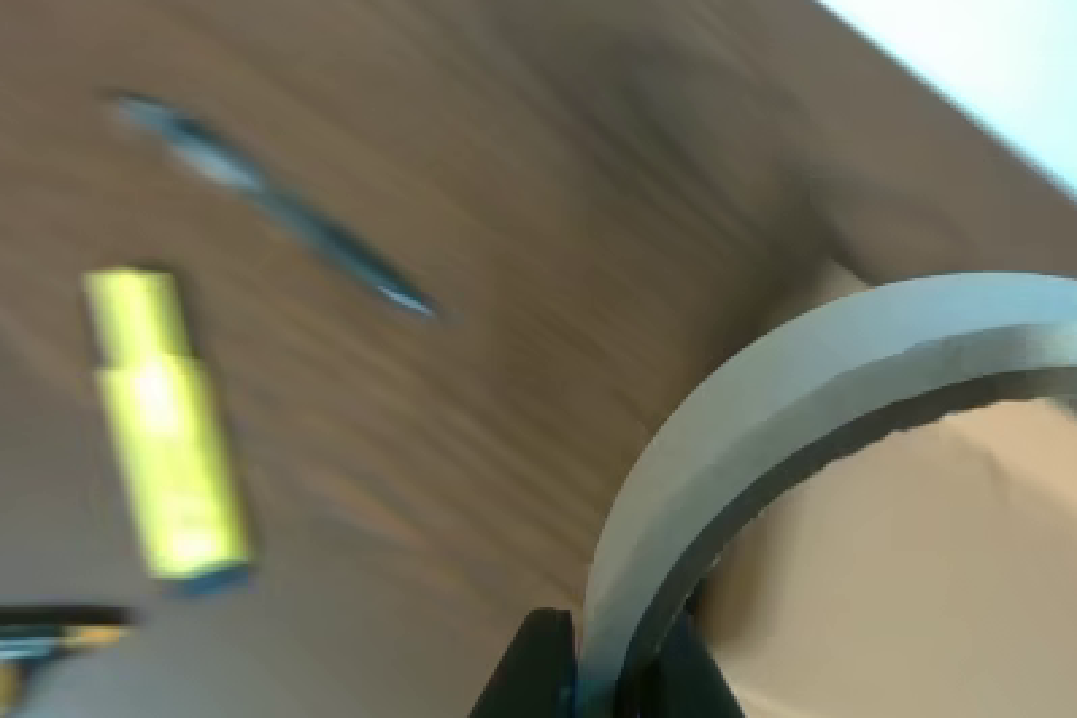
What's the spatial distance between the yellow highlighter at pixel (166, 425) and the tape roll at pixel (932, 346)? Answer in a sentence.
As the crow flies, the yellow highlighter at pixel (166, 425) to the tape roll at pixel (932, 346) is 301 millimetres.
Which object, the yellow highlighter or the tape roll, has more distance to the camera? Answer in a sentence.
Of the yellow highlighter and the tape roll, the more remote from the camera is the yellow highlighter.
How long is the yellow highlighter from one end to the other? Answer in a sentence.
Measured along its longest side, the yellow highlighter is about 122 millimetres.
